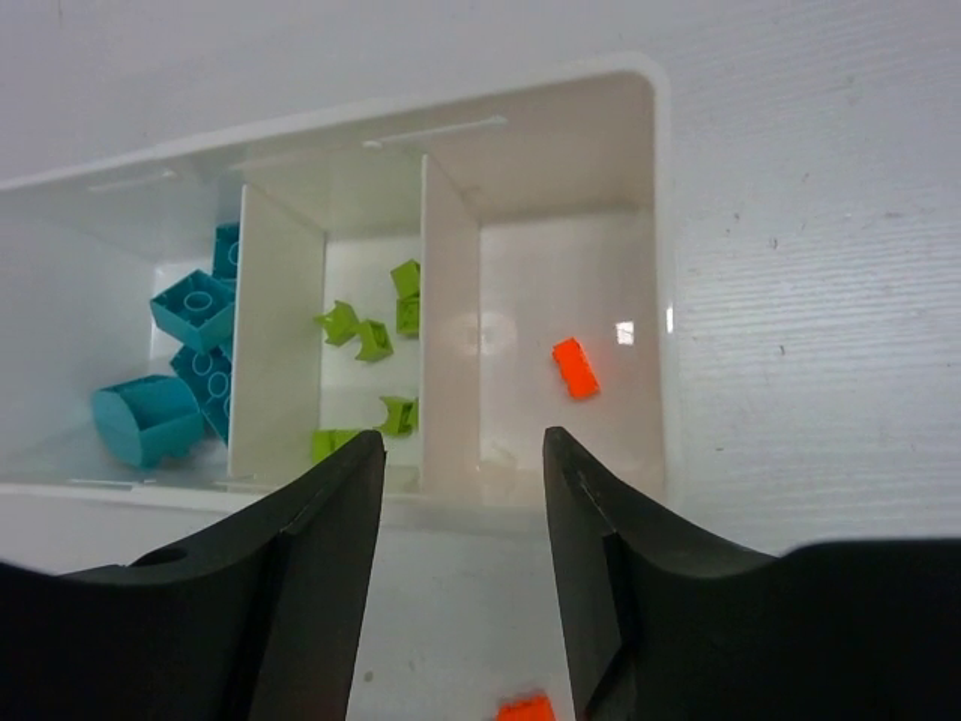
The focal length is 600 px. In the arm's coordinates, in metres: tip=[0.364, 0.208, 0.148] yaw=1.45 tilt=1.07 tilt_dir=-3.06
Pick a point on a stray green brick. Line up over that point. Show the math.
Stray green brick: pixel (376, 341)
Spot straight below the gripper: (569, 450)
Gap right in the picture ≈ -0.086 m
Gap up in the picture ≈ 0.052 m
Picture right, in the arm's axes = (cos(yaw), sin(yaw)) = (cos(1.45), sin(1.45)) = (0.121, 0.993)
Picture up, in the arm's axes = (-sin(yaw), cos(yaw)) = (-0.993, 0.121)
Move = gap right × picture right + gap up × picture up = -0.086 × (0.121, 0.993) + 0.052 × (-0.993, 0.121) = (-0.062, -0.079) m
New position = tip + move = (0.364, 0.208) + (-0.062, -0.079) = (0.302, 0.129) m
Distance to move = √((-0.062)² + (-0.079)²) = 0.100 m
Lined up before moving (within 0.02 m)? 0.100 ≥ 0.02, so no
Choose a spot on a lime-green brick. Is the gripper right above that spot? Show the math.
Lime-green brick: pixel (338, 322)
Spot straight below the gripper: (569, 450)
Gap right in the picture ≈ -0.109 m
Gap up in the picture ≈ 0.064 m
Picture right, in the arm's axes = (cos(yaw), sin(yaw)) = (cos(1.45), sin(1.45)) = (0.121, 0.993)
Picture up, in the arm's axes = (-sin(yaw), cos(yaw)) = (-0.993, 0.121)
Move = gap right × picture right + gap up × picture up = -0.109 × (0.121, 0.993) + 0.064 × (-0.993, 0.121) = (-0.077, -0.100) m
New position = tip + move = (0.364, 0.208) + (-0.077, -0.100) = (0.287, 0.108) m
Distance to move = √((-0.077)² + (-0.100)²) = 0.126 m
Lined up (within 0.02 m)? 0.126 ≥ 0.02, so no
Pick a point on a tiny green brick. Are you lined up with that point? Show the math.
Tiny green brick: pixel (409, 307)
Spot straight below the gripper: (569, 450)
Gap right in the picture ≈ -0.070 m
Gap up in the picture ≈ 0.067 m
Picture right, in the arm's axes = (cos(yaw), sin(yaw)) = (cos(1.45), sin(1.45)) = (0.121, 0.993)
Picture up, in the arm's axes = (-sin(yaw), cos(yaw)) = (-0.993, 0.121)
Move = gap right × picture right + gap up × picture up = -0.070 × (0.121, 0.993) + 0.067 × (-0.993, 0.121) = (-0.075, -0.061) m
New position = tip + move = (0.364, 0.208) + (-0.075, -0.061) = (0.289, 0.147) m
Distance to move = √((-0.075)² + (-0.061)²) = 0.097 m
Lined up (within 0.02 m)? 0.097 ≥ 0.02, so no
